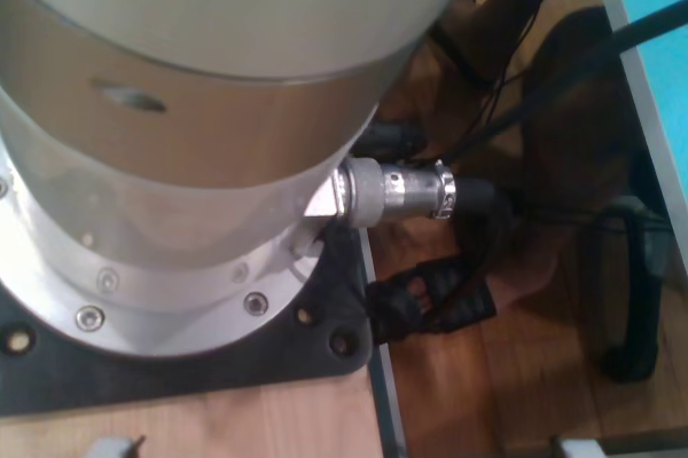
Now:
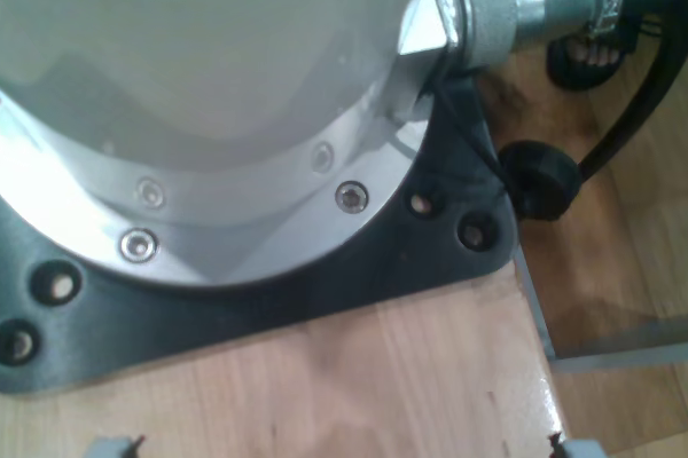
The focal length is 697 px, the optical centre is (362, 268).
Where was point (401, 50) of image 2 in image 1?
[306, 214]
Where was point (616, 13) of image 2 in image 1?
[451, 208]
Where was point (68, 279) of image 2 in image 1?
[25, 337]
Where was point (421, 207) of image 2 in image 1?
[305, 318]
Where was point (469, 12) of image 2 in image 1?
[354, 194]
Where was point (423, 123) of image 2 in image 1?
[315, 258]
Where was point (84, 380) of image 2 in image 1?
[24, 417]
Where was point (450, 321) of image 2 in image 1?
[314, 406]
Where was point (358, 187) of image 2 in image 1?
[261, 297]
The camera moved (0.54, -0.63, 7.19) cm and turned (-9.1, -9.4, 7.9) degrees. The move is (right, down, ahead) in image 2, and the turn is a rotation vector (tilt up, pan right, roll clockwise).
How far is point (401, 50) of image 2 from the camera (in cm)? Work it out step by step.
Match in image 1: (306, 214)
Lens distortion: small
With the camera's turn undone = (306, 214) rotated by (9.1, 9.4, -7.9) degrees = (406, 101)
Shift in y = 101 − 50 = 51 px
Pixels from centre = 101 − 268 = -167 px
Depth = (focal length × move down − pixels from centre × move ahead) ÷ shift = (697 × (-0.63) − (-167) × 7.19) ÷ 51 = (-439.11 − (-1200.73)) ÷ 51 = 761.62 ÷ 51 = 14.9 cm
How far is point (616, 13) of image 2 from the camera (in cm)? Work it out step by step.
Match in image 1: (451, 208)
Lens distortion: small
With the camera's turn undone = (451, 208) rotated by (9.1, 9.4, -7.9) degrees = (557, 69)
Shift in x = 557 − 616 = -59 px
Pixels from centre = 557 − 362 = 195 px
Depth = (focal length × move right − pixels from centre × move ahead) ÷ shift = (697 × 0.54 − 195 × 7.19) ÷ (-59) = (376.38 − 1402.05) ÷ (-59) = -1025.67 ÷ (-59) = 17.4 cm
